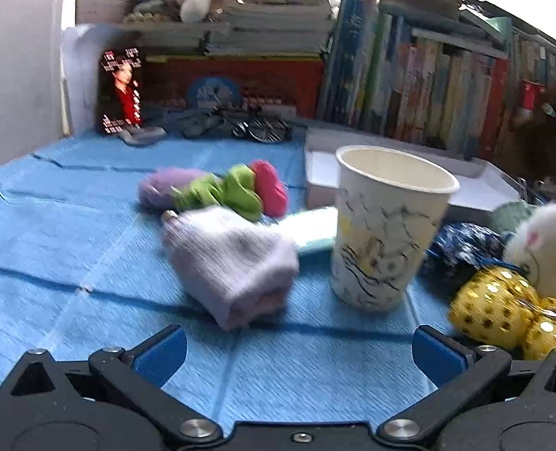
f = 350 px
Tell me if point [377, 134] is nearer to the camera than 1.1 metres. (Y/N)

Y

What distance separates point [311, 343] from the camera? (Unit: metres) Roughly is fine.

Approximately 0.19 metres

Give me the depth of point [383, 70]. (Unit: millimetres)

Approximately 590 millimetres

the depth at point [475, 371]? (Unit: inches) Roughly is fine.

Approximately 3 inches

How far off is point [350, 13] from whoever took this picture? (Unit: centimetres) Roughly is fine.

Approximately 53 centimetres

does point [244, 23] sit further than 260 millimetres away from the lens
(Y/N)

Y

